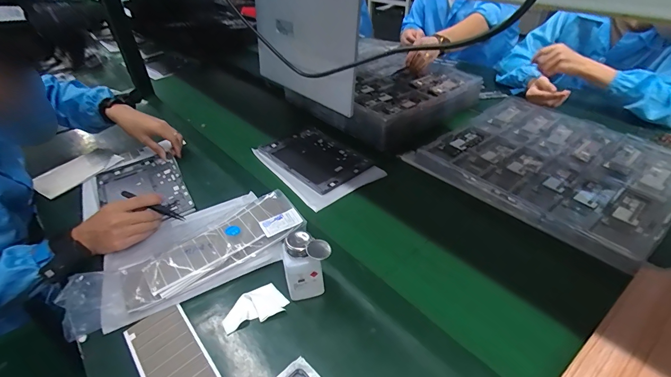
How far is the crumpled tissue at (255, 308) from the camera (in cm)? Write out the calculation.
Endpoints: (222, 324), (287, 298)
True size ≈ 10.5 cm
Apparent size = √((287 − 222)² + (324 − 298)²) = 70 px
Focal length ≈ 350 px
Distance = focal length × true size ÷ apparent size = 350 × 10.5 ÷ 70 = 52.5 cm
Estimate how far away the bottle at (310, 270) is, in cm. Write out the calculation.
Endpoints: (302, 231), (302, 300)
True size ≈ 10.2 cm
Apparent size = 300 − 231 = 69 px
Distance = focal length × true size ÷ apparent size = 350 × 10.2 ÷ 69 = 51.7 cm
